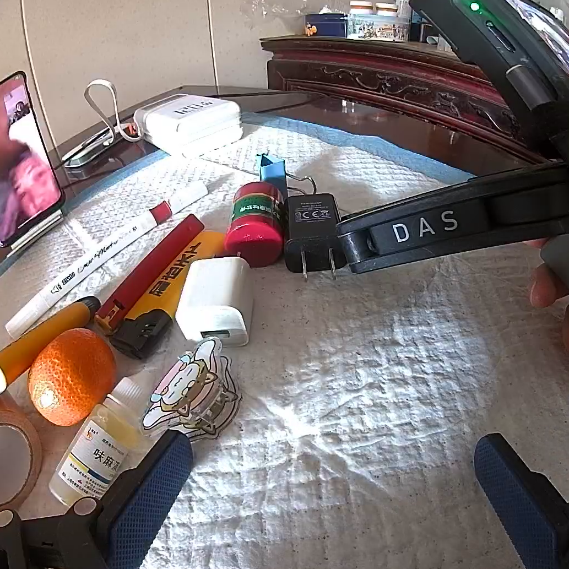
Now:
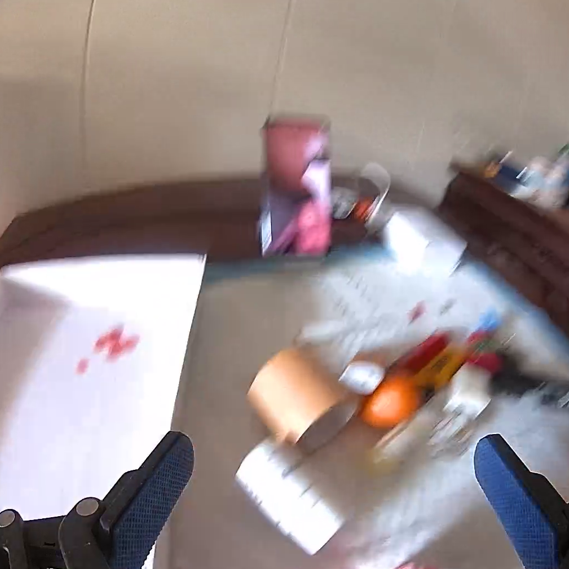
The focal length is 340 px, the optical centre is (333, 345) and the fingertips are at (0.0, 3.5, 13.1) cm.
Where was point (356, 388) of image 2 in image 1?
out of view
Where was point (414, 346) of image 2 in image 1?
[139, 263]
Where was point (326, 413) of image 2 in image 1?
out of view
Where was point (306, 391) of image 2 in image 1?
out of view
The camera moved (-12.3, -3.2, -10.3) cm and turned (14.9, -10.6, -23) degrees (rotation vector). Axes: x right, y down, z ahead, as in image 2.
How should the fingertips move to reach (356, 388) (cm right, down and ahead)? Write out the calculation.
Same point in image 1: out of view, so can't triangulate
Estimated depth ≈ 19.8 cm
Right of the camera = (x - centre x) × depth / focal length = (356 - 333) × 19.8 / 340 = 1.3 cm
Down from the camera = (y - centre y) × depth / focal length = (388 - 345) × 19.8 / 340 = 2.5 cm
Offset = (right, down, depth) - fingertips = (1.3, 2.5, 19.8) - (0.0, 3.5, 13.1) = (1.3, -1.0, 6.7) cm
If I closed now, would that point be between the fingertips? no
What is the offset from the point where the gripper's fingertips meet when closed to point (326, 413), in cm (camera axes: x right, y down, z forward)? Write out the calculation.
Same point in image 1: out of view, so can't triangulate
Estimated depth ≈ 17.8 cm
Right of the camera = (x - centre x) × depth / focal length = (326 - 333) × 17.8 / 340 = -0.4 cm
Down from the camera = (y - centre y) × depth / focal length = (413 - 345) × 17.8 / 340 = 3.6 cm
Offset = (right, down, depth) - fingertips = (-0.4, 3.6, 17.8) - (0.0, 3.5, 13.1) = (-0.4, 0.1, 4.7) cm
If I closed now, would that point be between the fingertips? no
